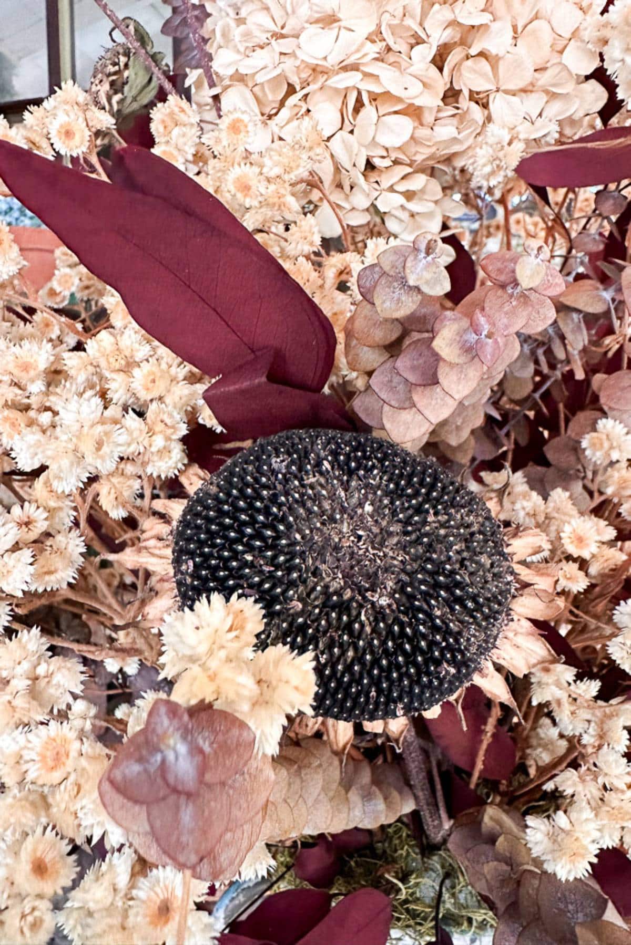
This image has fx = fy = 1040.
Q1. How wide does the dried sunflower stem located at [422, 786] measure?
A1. 0.6 cm

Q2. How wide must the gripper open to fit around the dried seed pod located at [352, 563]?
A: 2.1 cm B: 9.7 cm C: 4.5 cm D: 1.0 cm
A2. B: 9.7 cm

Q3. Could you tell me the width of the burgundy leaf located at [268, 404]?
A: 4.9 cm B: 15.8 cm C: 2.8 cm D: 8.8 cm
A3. C: 2.8 cm

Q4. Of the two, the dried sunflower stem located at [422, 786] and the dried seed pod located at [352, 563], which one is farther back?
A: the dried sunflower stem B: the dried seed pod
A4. A: the dried sunflower stem

